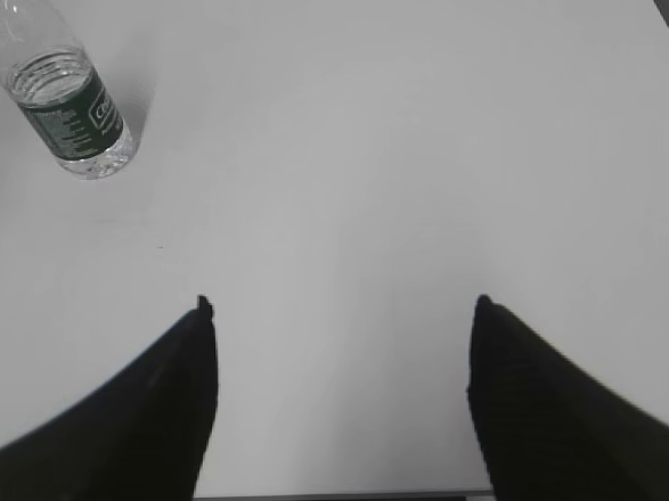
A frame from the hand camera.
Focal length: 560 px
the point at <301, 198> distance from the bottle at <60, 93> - 183 millimeters
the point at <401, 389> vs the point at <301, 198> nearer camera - the point at <401, 389>
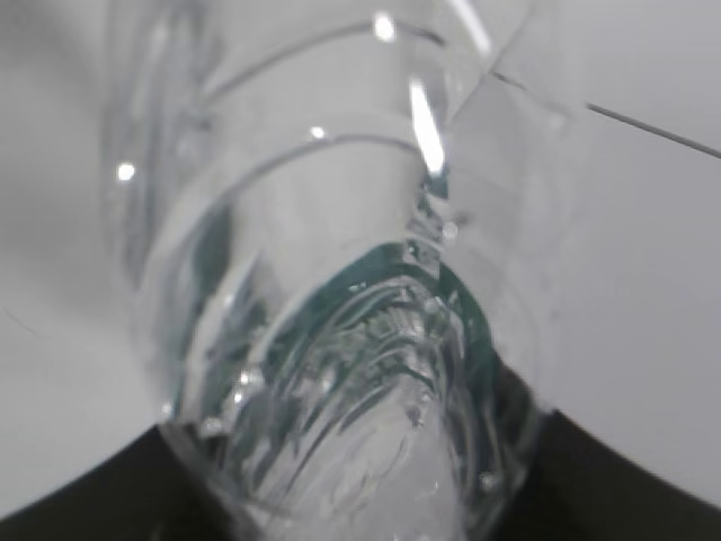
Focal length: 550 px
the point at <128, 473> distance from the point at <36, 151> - 219 millimeters
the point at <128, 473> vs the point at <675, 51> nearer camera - the point at <128, 473>
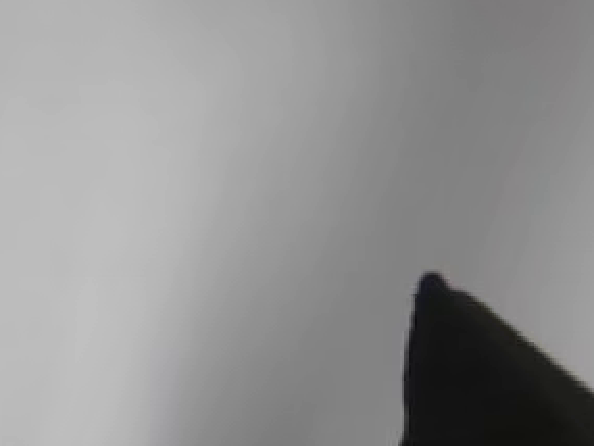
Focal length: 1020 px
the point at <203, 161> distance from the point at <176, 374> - 67 millimeters
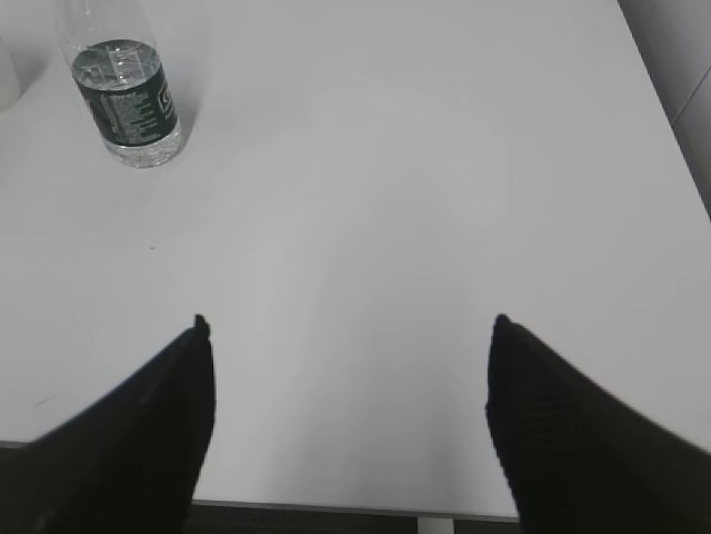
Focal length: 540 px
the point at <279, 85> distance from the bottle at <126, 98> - 154 millimeters
